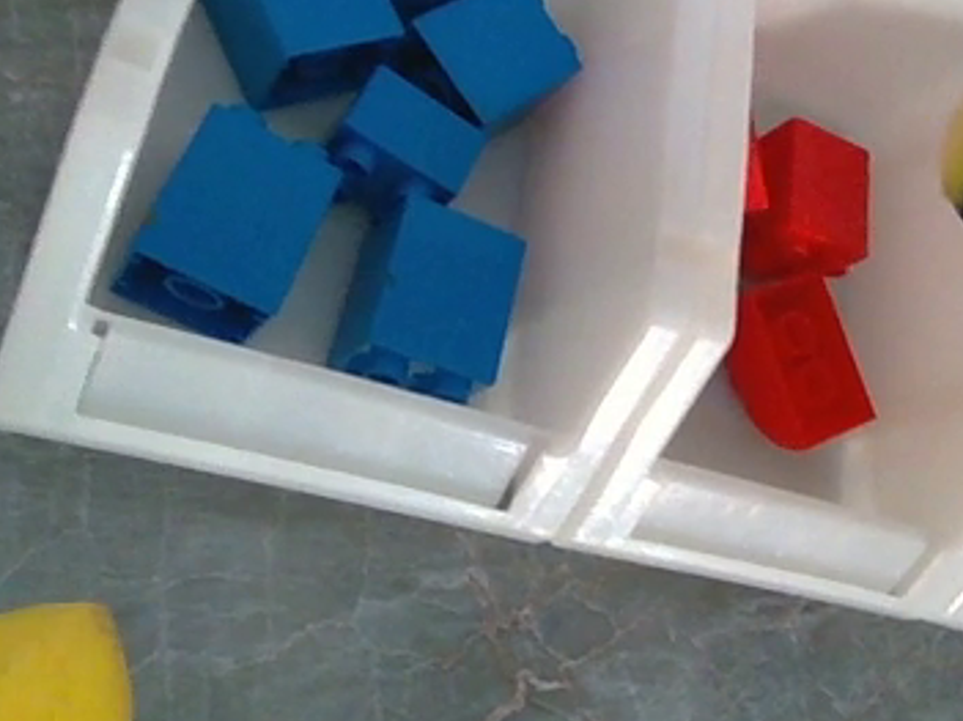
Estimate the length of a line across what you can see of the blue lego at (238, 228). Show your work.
True span ≈ 3.2 cm
Opposite edges: (159, 189), (304, 261)
Span in the image = √((304 - 159)² + (261 - 189)²) = 162 px
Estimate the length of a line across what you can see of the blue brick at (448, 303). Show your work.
True span ≈ 3.8 cm
Opposite edges: (354, 277), (507, 320)
Span in the image = √((507 - 354)² + (320 - 277)²) = 159 px
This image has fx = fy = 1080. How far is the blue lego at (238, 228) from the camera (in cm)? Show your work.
Depth = focal length · true span / span in the image = 1080 · 3.2 / 162 = 21.3 cm
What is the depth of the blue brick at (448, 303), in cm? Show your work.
Depth = focal length · true span / span in the image = 1080 · 3.8 / 159 = 25.8 cm
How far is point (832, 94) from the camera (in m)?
0.369
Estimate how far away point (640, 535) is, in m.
0.254
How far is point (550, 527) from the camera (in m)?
0.245
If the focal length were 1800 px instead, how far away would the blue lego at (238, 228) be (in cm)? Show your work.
Depth = focal length · true span / span in the image = 1800 · 3.2 / 162 = 35.6 cm
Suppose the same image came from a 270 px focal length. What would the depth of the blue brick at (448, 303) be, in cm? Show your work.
Depth = focal length · true span / span in the image = 270 · 3.8 / 159 = 6.5 cm
